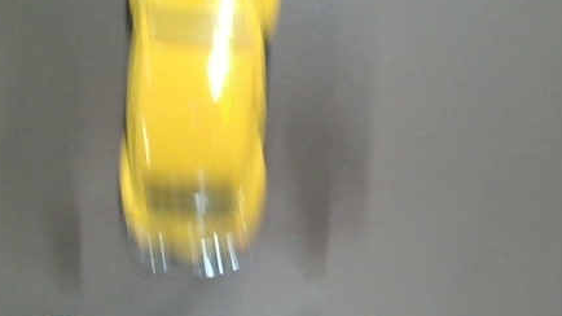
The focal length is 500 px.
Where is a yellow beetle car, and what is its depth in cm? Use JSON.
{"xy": [201, 91], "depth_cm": 13.7}
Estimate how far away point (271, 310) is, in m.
0.182
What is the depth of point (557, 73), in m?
0.185
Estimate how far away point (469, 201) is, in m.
0.186
